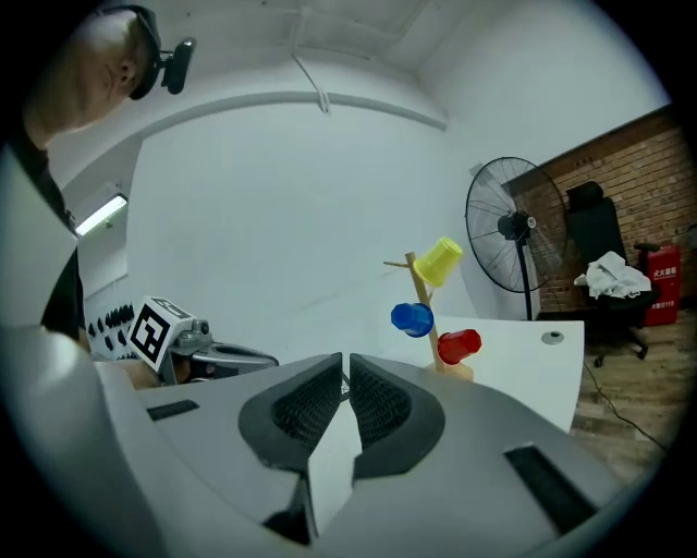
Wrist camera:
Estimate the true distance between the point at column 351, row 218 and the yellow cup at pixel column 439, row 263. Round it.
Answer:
Roughly 0.48 m.
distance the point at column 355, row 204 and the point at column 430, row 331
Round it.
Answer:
Close to 0.58 m.
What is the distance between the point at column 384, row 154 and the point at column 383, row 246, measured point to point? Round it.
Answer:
Approximately 0.58 m.
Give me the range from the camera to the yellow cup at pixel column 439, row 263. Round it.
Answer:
0.27 m or so.
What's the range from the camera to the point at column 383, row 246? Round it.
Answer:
The camera is 0.70 m from the point at column 383, row 246.
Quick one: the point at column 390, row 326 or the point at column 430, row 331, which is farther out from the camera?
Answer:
The point at column 390, row 326 is further.
